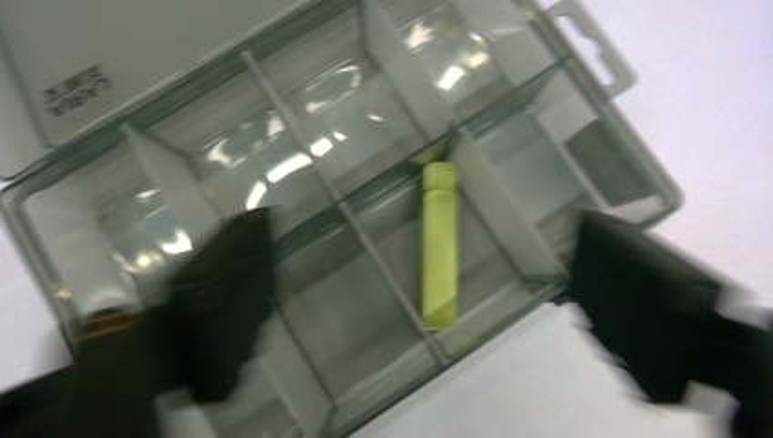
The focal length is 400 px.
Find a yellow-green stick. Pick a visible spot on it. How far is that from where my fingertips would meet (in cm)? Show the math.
Where the fingertips would meet: at (420, 245), depth ≈ 11.4 cm
Yellow-green stick: at (438, 243), depth ≈ 15.8 cm
Ahead = object depth − fingertip depth = 15.8 − 11.4 = 4.4 cm
Right of the fingertips ≈ 1.1 cm
Down from the fingertips ≈ 0.2 cm
Distance = √(ahead² + right² + down²) = √(4.4² + 1.1² + 0.2²) = 4.5 cm
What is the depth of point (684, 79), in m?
0.179
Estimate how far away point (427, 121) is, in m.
0.159
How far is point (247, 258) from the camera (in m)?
0.073
